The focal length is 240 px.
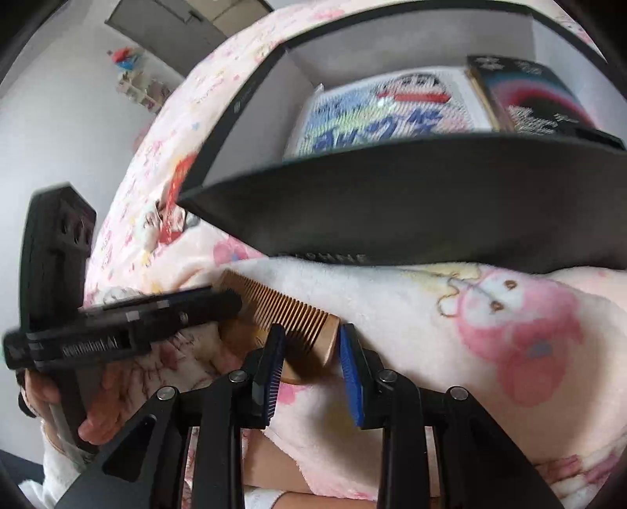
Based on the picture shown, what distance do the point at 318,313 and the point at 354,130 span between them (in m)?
0.122

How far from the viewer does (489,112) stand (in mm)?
93

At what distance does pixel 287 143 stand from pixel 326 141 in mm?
42

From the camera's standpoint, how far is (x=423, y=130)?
0.114 meters

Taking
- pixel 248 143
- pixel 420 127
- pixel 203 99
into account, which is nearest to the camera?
pixel 420 127

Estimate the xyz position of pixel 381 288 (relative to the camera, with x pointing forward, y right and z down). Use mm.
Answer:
(113, 34, 10)

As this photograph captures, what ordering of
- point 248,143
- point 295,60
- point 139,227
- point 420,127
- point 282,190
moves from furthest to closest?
point 139,227, point 295,60, point 248,143, point 420,127, point 282,190

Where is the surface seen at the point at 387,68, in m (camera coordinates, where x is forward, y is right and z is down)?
(0.183, 0.082, -0.212)

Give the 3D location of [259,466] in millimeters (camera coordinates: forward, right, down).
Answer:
(124, -36, 140)

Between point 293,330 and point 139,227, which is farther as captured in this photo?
point 139,227

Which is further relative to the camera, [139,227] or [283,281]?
[139,227]

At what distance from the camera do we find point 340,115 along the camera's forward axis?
0.517 ft

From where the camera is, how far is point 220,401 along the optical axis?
0.062 meters

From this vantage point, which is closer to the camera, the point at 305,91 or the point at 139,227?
the point at 305,91

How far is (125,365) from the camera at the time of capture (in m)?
0.126

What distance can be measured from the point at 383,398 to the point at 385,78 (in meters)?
0.214

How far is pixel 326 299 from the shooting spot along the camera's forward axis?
0.418 feet

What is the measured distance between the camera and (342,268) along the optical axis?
134 millimetres

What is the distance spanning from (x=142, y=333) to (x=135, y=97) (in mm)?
2763

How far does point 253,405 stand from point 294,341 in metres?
0.057

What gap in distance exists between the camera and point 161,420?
0.050 meters

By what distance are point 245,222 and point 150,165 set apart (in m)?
0.573

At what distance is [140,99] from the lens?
1.514 meters
